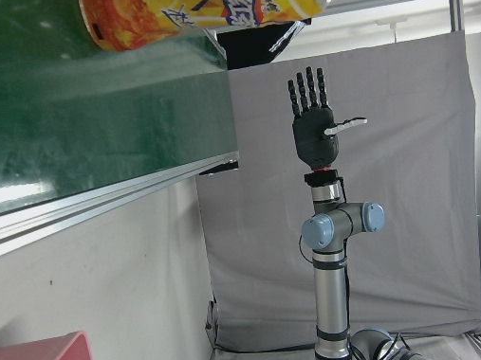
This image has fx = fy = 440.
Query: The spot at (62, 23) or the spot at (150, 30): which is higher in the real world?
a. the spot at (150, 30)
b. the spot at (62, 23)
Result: a. the spot at (150, 30)
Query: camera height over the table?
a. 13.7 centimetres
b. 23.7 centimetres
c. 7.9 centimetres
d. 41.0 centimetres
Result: a. 13.7 centimetres
